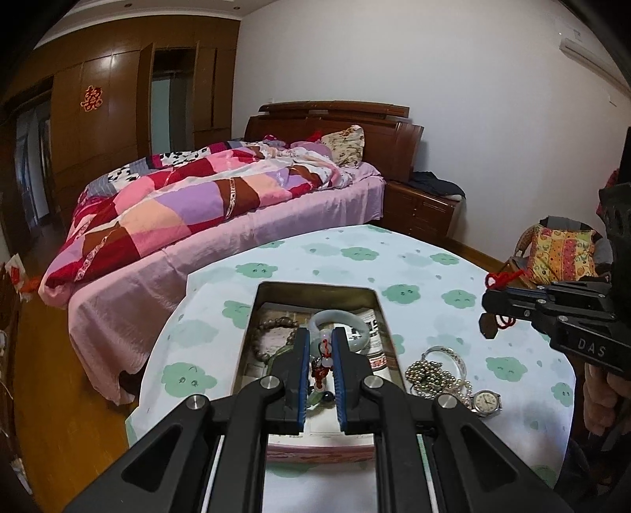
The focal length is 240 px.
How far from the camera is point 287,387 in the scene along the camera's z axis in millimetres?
79

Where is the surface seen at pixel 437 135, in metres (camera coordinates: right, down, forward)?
(0.930, -1.063, 1.501)

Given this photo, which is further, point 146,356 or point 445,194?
point 445,194

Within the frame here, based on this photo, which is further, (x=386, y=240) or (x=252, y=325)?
(x=386, y=240)

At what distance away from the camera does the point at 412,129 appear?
1.479 meters

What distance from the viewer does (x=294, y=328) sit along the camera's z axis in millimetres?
284

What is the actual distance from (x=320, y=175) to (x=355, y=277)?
3.524 feet

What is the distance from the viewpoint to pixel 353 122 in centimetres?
171.2

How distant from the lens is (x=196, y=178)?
95.7 cm

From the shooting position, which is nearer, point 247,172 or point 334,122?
point 247,172

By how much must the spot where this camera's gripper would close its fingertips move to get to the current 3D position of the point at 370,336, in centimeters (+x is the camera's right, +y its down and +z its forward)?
(6.3, 4.3, 15.1)

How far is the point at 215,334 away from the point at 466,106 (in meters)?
2.041

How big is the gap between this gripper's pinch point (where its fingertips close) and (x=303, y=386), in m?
0.051

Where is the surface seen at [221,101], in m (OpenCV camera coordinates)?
(-1.354, -2.390, 2.580)

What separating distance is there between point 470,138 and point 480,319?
187.4 cm

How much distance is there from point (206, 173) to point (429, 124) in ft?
5.376

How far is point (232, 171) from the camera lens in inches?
42.49

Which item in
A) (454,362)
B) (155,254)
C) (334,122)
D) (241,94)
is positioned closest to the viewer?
(454,362)

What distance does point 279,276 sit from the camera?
14.72 inches

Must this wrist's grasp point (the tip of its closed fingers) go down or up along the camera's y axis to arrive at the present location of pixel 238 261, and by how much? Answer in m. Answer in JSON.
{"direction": "up", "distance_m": 0.052}

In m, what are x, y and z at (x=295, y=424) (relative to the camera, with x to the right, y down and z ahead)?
(-0.007, 0.048, 0.066)

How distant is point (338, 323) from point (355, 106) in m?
2.018

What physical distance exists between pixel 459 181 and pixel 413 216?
0.536 meters

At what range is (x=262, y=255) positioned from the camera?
1.363 ft

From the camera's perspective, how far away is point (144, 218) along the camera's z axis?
65.3cm

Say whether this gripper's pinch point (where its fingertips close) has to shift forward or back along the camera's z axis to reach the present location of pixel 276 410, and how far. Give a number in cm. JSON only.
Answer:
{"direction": "back", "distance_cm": 6.1}

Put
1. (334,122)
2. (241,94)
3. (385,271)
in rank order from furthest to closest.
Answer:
(241,94) → (334,122) → (385,271)
